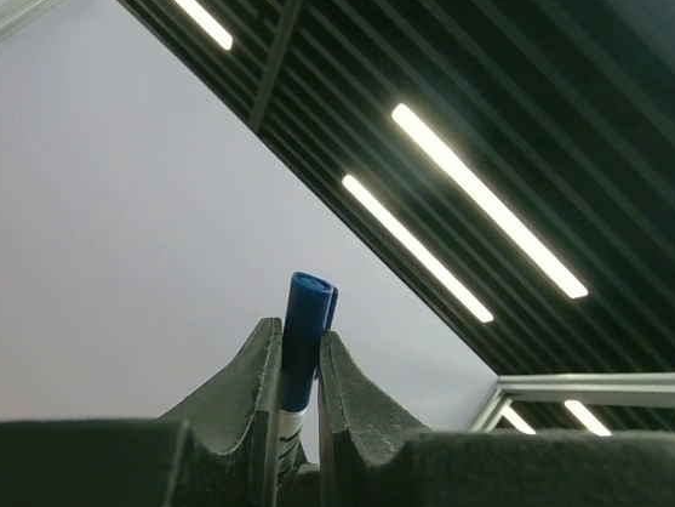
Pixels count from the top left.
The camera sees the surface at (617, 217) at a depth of 1.90 metres.
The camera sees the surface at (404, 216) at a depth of 2.65 metres.
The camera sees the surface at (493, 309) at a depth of 2.73 metres.
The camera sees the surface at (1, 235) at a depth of 0.73 metres.
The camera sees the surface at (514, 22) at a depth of 1.62 metres.
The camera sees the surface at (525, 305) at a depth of 2.52 metres.
